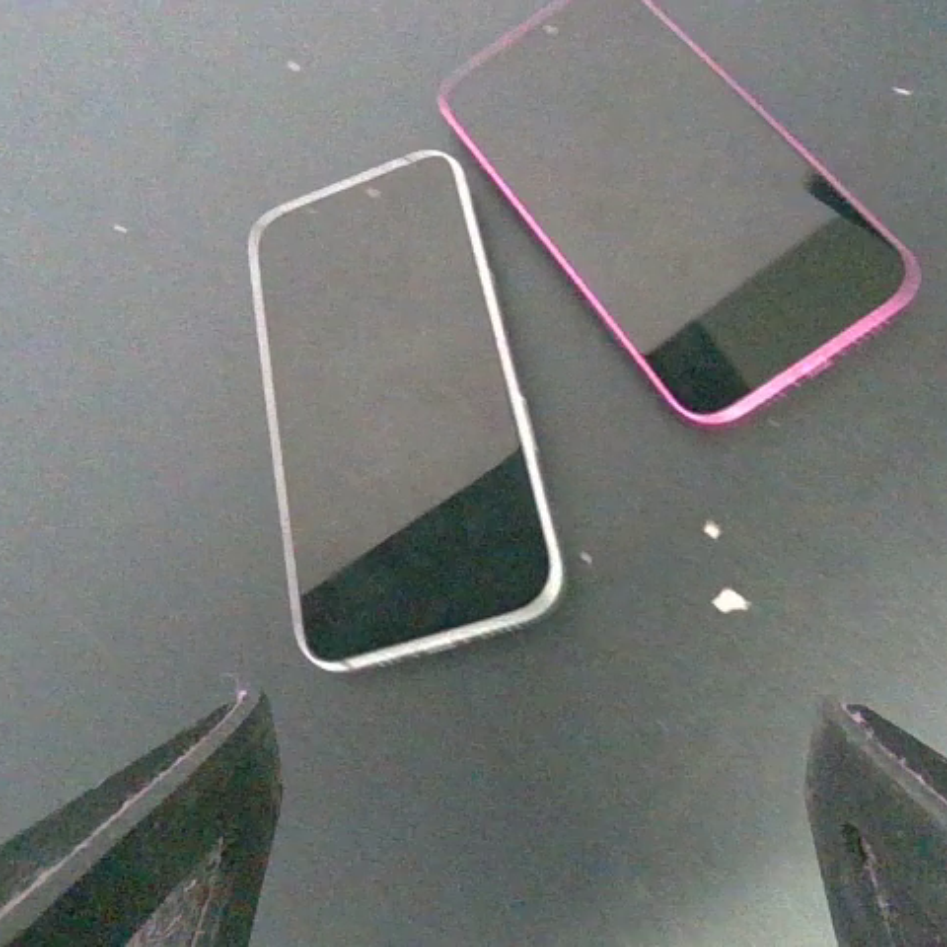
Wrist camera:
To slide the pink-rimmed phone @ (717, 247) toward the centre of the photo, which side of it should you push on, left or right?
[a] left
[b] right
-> [b] right
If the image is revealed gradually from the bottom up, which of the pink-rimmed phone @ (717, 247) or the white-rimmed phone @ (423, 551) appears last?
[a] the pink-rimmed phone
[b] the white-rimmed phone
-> [a] the pink-rimmed phone
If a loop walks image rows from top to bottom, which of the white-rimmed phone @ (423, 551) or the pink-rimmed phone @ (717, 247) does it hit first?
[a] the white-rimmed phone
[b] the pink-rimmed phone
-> [b] the pink-rimmed phone
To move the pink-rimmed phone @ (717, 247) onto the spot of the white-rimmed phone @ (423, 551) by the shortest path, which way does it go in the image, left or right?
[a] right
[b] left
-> [b] left
